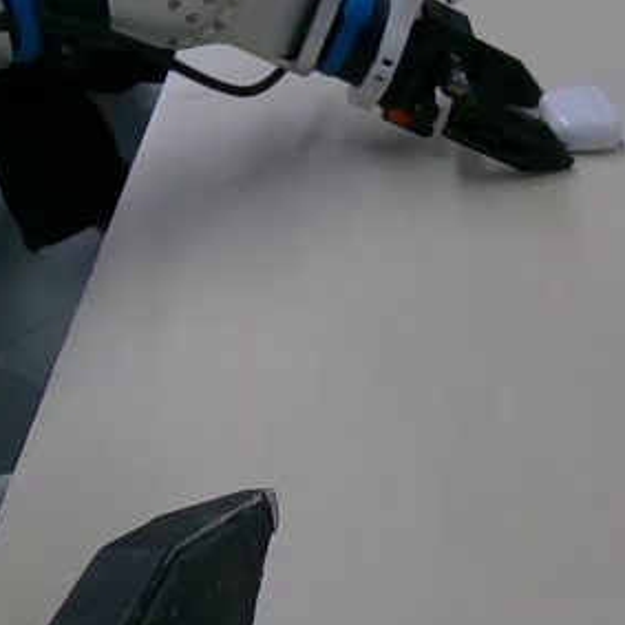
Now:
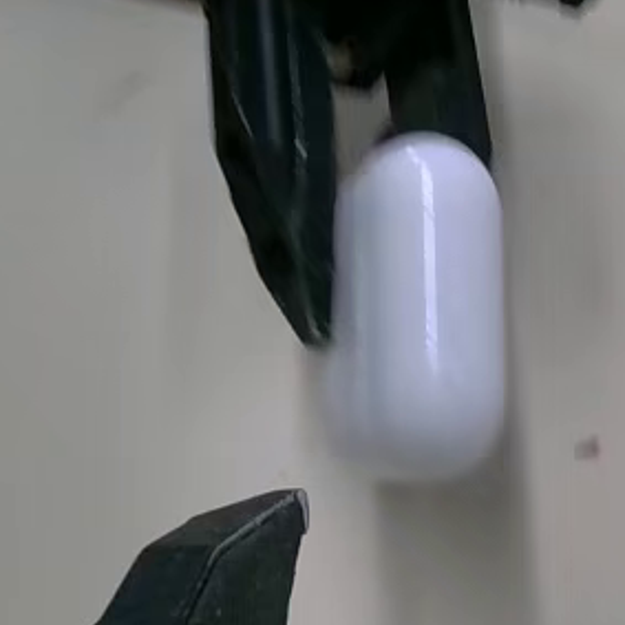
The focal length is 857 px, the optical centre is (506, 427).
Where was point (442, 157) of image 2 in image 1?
moved
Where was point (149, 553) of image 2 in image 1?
on the gripper
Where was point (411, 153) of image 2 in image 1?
moved
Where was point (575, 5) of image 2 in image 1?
moved
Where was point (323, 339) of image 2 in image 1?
moved
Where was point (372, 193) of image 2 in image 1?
moved
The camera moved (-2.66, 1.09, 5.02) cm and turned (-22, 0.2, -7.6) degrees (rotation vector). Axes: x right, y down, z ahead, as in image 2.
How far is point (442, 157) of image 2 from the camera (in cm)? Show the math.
In image 1: it moved, so can't triangulate
Depth ~ 14.1 cm
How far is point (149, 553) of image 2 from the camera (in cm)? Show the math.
In image 1: it moves with the camera, so can't triangulate
Depth ~ 7.7 cm
